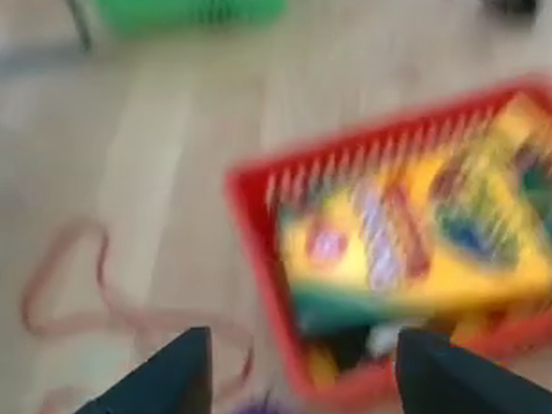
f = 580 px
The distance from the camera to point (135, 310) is 280 mm.
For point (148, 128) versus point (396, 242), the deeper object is point (148, 128).
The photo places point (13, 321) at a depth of 284 mm.
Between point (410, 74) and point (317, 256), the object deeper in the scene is point (410, 74).
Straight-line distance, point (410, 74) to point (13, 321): 269 mm.
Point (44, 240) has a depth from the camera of 317 mm.
